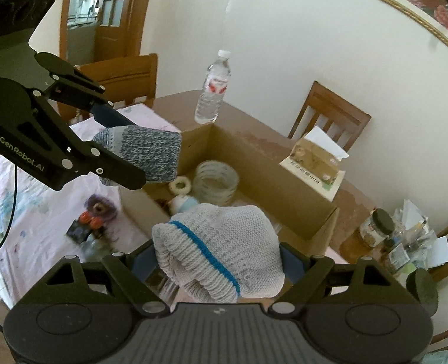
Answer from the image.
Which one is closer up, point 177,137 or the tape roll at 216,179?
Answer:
point 177,137
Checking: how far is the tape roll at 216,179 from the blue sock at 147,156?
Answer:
12.0 inches
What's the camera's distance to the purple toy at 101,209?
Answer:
11.9 inches
